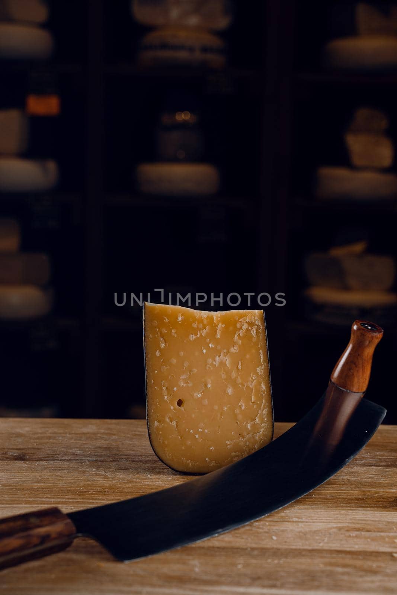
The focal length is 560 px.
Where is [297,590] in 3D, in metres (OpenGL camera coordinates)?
(0.07, -0.20, -0.38)

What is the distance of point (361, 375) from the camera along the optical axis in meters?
0.54

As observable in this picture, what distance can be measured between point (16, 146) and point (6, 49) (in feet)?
0.86

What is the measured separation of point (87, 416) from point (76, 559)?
1.32 m

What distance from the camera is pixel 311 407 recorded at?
180 cm

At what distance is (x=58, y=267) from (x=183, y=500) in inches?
54.9

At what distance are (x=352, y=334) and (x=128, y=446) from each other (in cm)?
28

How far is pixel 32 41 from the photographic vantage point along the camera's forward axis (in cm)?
155

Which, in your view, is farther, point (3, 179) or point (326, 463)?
point (3, 179)

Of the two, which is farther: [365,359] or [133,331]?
[133,331]

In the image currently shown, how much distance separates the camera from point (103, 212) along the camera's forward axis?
1.63m

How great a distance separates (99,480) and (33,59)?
138 cm

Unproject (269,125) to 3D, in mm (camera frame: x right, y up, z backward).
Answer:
(200, 484, -1567)

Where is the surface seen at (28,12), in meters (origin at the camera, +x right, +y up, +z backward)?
(-0.47, 0.79, -1.55)

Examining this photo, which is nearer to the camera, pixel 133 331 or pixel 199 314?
pixel 199 314

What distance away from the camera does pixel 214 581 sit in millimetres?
390

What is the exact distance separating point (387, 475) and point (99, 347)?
3.93 ft

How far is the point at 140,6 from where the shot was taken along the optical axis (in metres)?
1.54

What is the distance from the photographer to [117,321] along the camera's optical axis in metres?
1.65

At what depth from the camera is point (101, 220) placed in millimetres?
1613

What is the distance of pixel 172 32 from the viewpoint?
5.02ft
